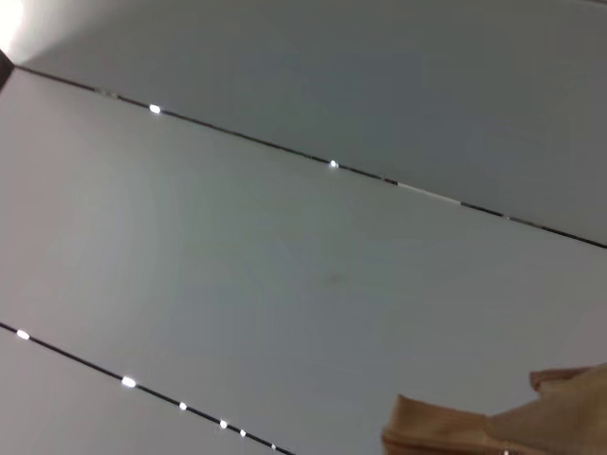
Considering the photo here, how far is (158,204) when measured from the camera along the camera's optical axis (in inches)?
35.25

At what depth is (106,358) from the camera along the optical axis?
82.1 centimetres

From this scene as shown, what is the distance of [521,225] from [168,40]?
0.549 metres

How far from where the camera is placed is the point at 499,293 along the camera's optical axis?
79.8 cm

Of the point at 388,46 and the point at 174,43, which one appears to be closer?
the point at 388,46

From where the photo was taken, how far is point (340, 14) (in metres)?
0.611

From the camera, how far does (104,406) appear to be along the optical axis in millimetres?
798

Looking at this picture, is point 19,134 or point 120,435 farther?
point 19,134

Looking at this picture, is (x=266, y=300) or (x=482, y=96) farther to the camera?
(x=266, y=300)

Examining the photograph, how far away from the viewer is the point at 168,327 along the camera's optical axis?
32.64 inches

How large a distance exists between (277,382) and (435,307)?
24.2 cm

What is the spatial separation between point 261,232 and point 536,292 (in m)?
0.399

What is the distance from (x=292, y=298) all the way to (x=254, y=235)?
0.113 meters

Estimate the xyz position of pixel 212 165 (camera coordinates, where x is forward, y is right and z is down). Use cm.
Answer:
(90.8, -15.3, -10.1)

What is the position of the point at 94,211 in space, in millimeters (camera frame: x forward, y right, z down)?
(901, -336, -27)

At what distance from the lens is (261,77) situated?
29.82 inches

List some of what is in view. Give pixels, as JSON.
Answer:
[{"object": "bag", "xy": [513, 427]}]

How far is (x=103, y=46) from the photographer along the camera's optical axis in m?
0.827
